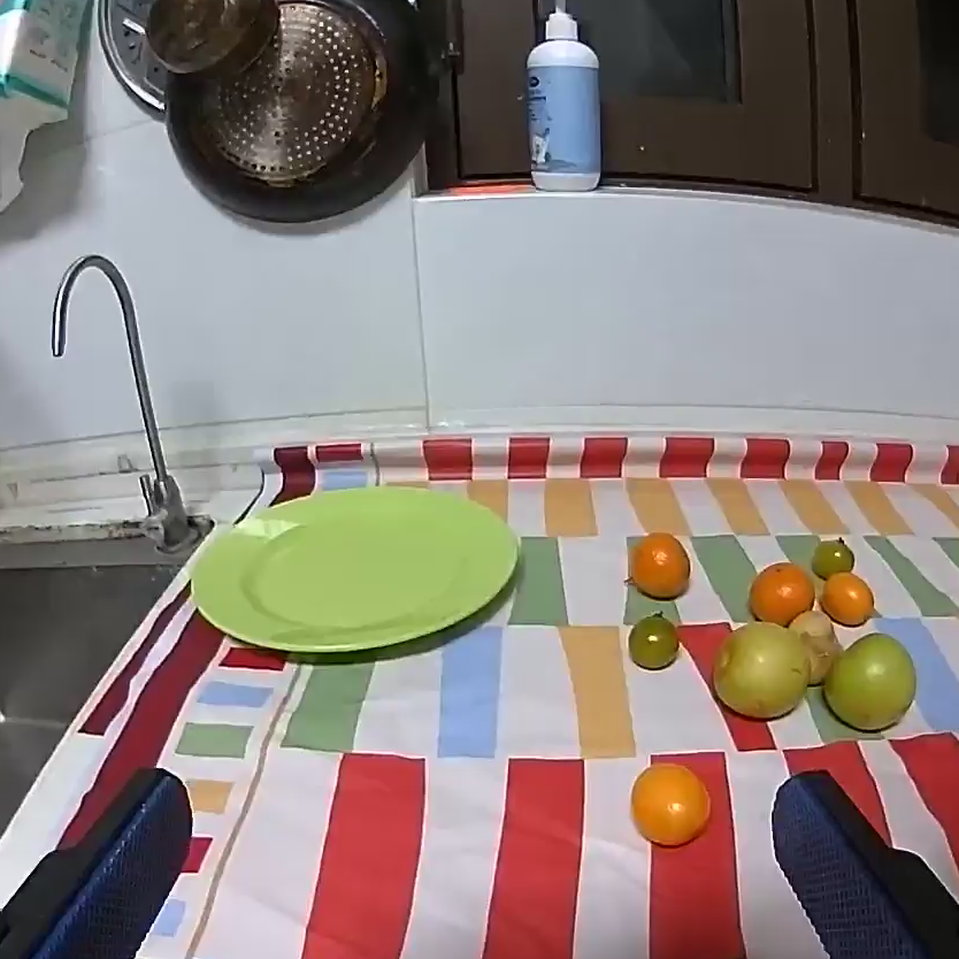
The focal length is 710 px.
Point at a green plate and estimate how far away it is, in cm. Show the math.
Pixel: (352, 567)
Endpoints: (194, 586), (517, 552)
Apparent span = √((517 - 194)² + (586 - 552)²) = 325 px
True span ≈ 21.8 cm
Distance from the camera = focal length × true span / apparent span = 710 × 21.8 / 325 = 47.6 cm
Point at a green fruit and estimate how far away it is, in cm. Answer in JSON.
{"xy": [869, 687], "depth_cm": 31.0}
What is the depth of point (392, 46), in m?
0.418
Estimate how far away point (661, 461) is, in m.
0.602
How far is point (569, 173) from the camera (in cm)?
51.2
